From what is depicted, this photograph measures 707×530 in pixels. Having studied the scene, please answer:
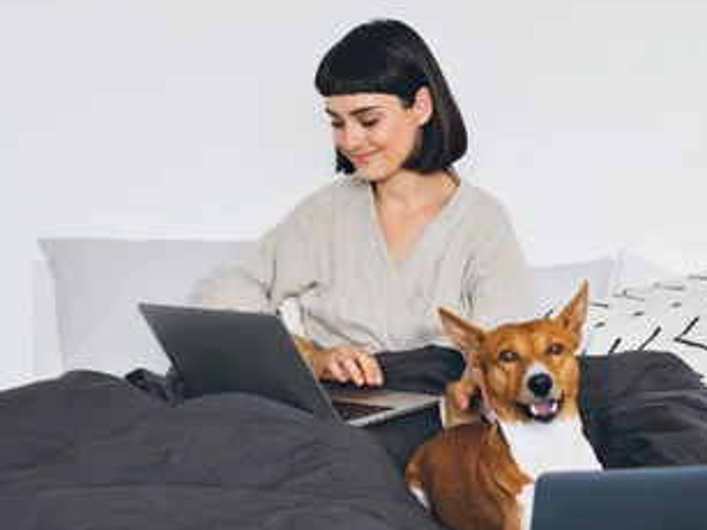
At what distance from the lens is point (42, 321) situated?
3.12 metres

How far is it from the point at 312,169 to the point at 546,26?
23.7 inches

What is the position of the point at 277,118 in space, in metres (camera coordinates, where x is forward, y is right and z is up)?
(3.26, -0.17, 0.32)

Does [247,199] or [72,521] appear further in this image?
[247,199]

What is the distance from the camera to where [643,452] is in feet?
6.49

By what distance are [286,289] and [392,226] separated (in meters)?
0.23

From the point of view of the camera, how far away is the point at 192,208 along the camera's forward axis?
10.7 feet

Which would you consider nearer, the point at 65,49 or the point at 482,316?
the point at 482,316

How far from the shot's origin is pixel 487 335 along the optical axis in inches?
74.7

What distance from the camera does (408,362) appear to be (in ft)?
7.93

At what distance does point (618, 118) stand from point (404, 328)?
86 cm

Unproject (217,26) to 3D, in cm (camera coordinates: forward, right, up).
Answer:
(326, -30, 52)

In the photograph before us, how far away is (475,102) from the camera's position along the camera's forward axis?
3.22 m

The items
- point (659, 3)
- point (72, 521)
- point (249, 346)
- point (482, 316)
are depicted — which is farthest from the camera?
point (659, 3)

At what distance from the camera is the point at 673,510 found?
4.81ft

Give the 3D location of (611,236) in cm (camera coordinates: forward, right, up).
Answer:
(319, 56, 6)

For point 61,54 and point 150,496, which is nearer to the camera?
point 150,496

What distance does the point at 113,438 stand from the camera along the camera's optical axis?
76.9 inches

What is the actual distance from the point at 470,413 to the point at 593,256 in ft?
3.75

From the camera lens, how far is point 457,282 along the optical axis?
2.62m

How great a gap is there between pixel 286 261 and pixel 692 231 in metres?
0.95

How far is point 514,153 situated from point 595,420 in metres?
1.14

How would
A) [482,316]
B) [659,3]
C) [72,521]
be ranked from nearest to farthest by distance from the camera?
1. [72,521]
2. [482,316]
3. [659,3]
